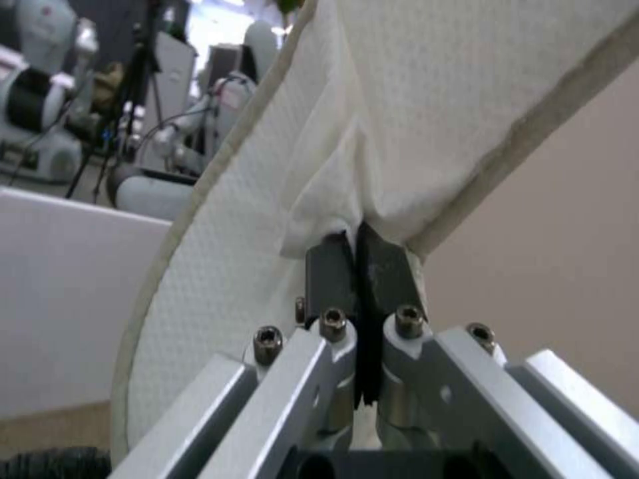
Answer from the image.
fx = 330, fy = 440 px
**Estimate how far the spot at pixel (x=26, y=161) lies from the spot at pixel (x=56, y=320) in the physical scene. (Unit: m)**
1.762 metres

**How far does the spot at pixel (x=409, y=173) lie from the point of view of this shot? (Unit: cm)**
13.3 centimetres

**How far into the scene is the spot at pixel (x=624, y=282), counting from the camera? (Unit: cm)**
109.9 centimetres

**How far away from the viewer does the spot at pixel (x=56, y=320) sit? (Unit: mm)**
735 millimetres

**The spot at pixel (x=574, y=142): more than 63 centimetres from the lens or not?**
yes

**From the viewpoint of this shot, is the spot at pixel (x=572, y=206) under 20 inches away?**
no

